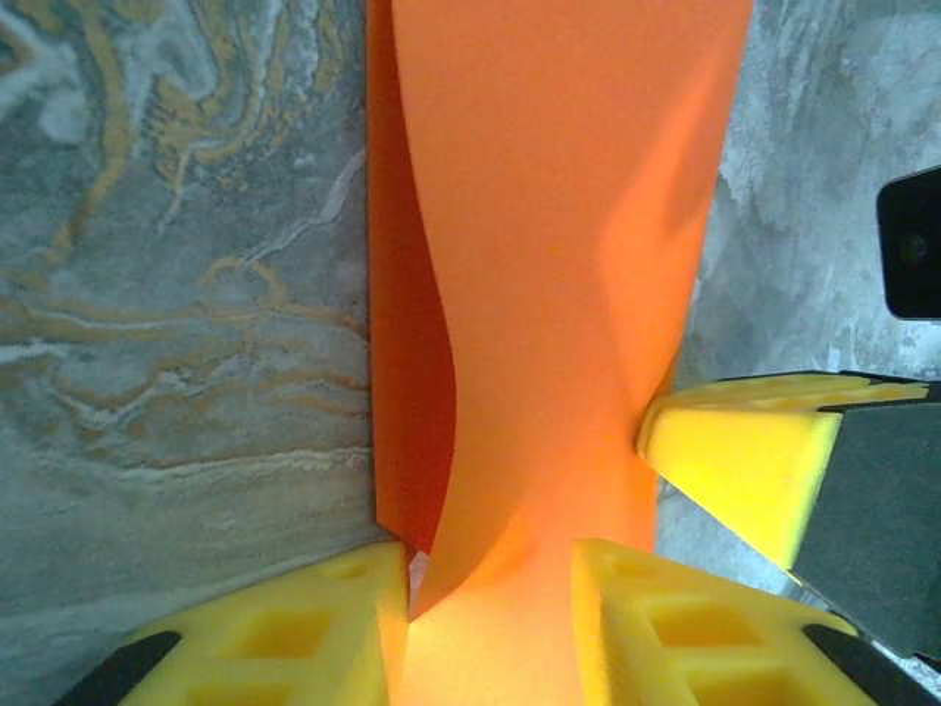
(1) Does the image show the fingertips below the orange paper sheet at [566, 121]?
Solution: yes
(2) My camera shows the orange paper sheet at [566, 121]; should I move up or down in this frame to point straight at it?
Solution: up
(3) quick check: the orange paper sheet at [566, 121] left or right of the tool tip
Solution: right
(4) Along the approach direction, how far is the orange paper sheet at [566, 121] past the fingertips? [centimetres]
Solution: 3.4 cm
